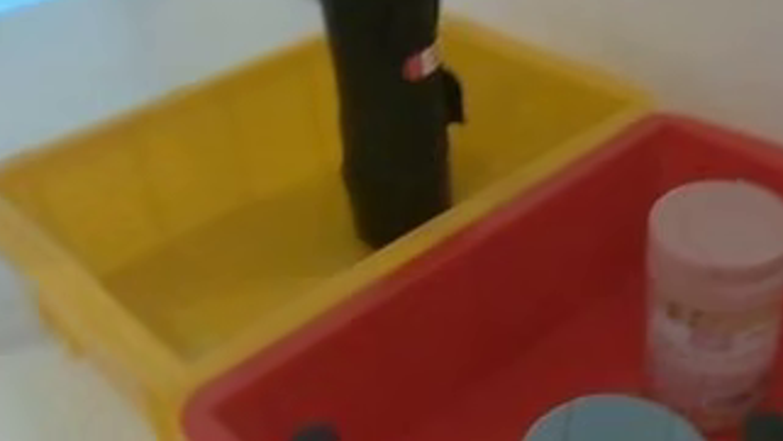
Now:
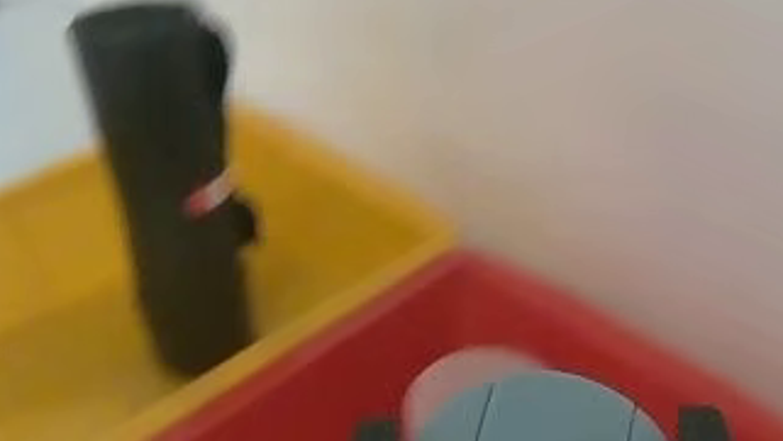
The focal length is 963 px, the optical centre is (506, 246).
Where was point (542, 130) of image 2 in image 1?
[724, 7]
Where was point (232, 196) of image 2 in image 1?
[441, 67]
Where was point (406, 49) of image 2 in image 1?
out of view
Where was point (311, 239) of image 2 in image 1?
[496, 127]
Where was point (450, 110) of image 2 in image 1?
[623, 2]
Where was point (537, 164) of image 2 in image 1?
[717, 44]
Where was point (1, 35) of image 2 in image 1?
out of view
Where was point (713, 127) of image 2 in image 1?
out of view
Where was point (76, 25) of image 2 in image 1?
out of view
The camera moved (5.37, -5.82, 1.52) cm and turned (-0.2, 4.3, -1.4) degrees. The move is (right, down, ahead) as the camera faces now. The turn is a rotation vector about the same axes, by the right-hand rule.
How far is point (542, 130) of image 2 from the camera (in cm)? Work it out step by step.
Same point in image 1: (724, 7)
Lens distortion: small
With the camera's turn undone = (724, 7) rotated by (0.2, -4.3, 1.4) degrees = (655, 11)
Shift in y = 11 - 130 = -119 px
Pixels from centre = 11 - 246 = -235 px
Depth = (focal length * move down - pixels from centre * move ahead) / shift = (963 * (-5.82) - (-235) * 1.52) / (-119) = (-5604.66 - (-357.2)) / (-119) = -5247.46 / (-119) = 44.1 cm
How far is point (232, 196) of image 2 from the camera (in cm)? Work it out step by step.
Same point in image 1: (441, 67)
Lens distortion: small
With the camera's turn undone = (441, 67) rotated by (0.2, -4.3, 1.4) degrees = (372, 60)
Shift in x = 372 - 232 = 140 px
Pixels from centre = 372 - 506 = -134 px
Depth = (focal length * move right - pixels from centre * move ahead) / shift = (963 * 5.37 - (-134) * 1.52) / 140 = (5171.31 - (-203.68)) / 140 = 5374.99 / 140 = 38.4 cm
